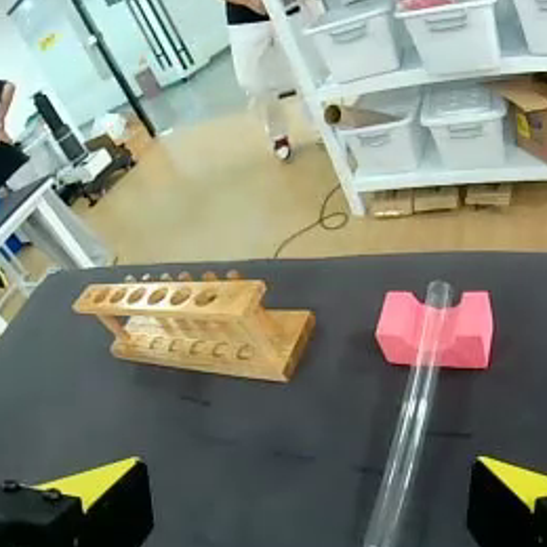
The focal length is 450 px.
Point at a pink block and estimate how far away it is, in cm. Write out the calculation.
Location: (400, 331)
Edge pixels: (377, 330), (493, 330)
Span in pixels = 493 - 377 = 116 px
Physical span ~ 8.4 cm
Depth = focal length * physical span / span in pixels = 450 * 8.4 / 116 = 32.6 cm
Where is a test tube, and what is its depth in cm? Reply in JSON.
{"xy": [409, 430], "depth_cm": 28.1}
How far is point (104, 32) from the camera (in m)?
3.50
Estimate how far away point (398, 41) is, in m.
1.30
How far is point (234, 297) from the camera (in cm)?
32.5
